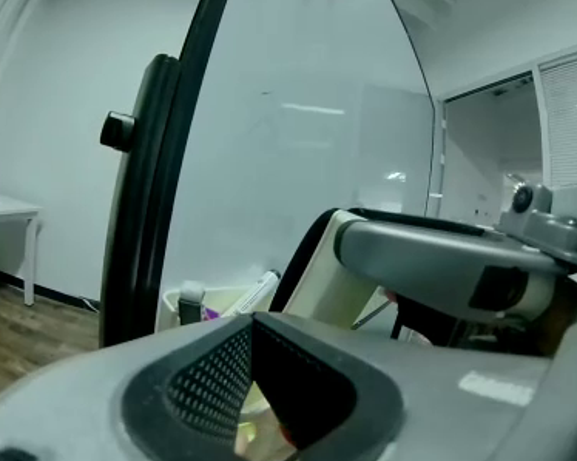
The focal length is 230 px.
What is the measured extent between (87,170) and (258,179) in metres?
1.684

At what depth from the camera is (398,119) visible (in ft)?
1.768

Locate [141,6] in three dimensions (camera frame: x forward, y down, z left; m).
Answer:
(1.045, -1.686, 1.043)

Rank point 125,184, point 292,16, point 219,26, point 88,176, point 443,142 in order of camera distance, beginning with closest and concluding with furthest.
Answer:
point 125,184 → point 219,26 → point 292,16 → point 88,176 → point 443,142

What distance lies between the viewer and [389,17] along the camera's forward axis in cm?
45.2

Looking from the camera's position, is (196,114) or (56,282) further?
(56,282)

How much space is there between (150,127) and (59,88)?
1951 millimetres

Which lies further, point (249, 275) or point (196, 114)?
point (249, 275)

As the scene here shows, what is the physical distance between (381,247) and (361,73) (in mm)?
374

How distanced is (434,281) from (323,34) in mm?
315

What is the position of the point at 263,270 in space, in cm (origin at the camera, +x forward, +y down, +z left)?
(24.1, 4.2, 2.6)

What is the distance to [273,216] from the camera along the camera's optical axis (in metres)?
0.238

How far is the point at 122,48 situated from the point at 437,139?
2761mm

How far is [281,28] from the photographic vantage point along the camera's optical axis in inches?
7.55

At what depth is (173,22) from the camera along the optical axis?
1175 mm

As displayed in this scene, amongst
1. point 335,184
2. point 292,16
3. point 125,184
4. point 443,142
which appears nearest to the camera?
point 125,184

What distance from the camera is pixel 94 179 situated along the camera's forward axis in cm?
122.0

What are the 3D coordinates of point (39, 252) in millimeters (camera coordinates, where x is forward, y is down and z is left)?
(1139, 228, 1809)

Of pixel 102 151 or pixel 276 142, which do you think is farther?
pixel 102 151

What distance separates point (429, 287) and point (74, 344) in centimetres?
184.4

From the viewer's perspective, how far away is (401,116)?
561 mm

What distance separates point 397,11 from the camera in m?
0.508

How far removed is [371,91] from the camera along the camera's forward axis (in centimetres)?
38.2
